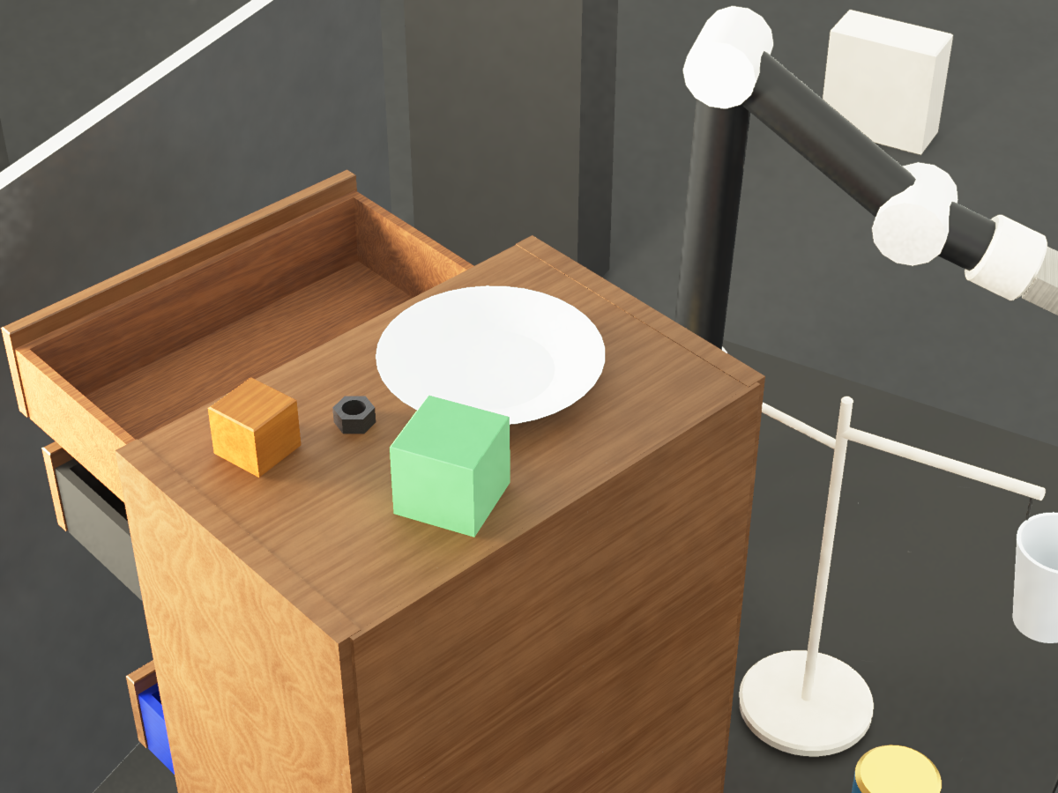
(1) Which has the larger depth value, the plate @ 492,352 or the surface at 828,784?
Solution: The surface at 828,784.
(2) What's the distance from my viewpoint to the cube @ 450,465? No need to be exact.
Solution: Approx. 1.2 metres.
(3) I'm wondering how far the plate @ 492,352 is from the surface at 1028,545. No need to be exact.
Solution: Approx. 0.5 metres.
(4) Compare the depth of the surface at 957,492 and the surface at 507,522; which is closer to the camera?
Solution: The surface at 507,522.
(5) Which object has the greater depth, the surface at 1033,144 or the nut @ 353,415?
Solution: The surface at 1033,144.
(6) Which is more close to camera, the surface at 1028,545 or the surface at 618,486?
Solution: The surface at 618,486.
(7) If you stretched a string from the surface at 1033,144 straight to the cube @ 450,465, how long would it be? No need to be exact.
Solution: Approx. 3.2 metres.
(8) what is distance of the surface at 857,700 to the camera
No need to be exact.
Solution: Approx. 1.8 metres.
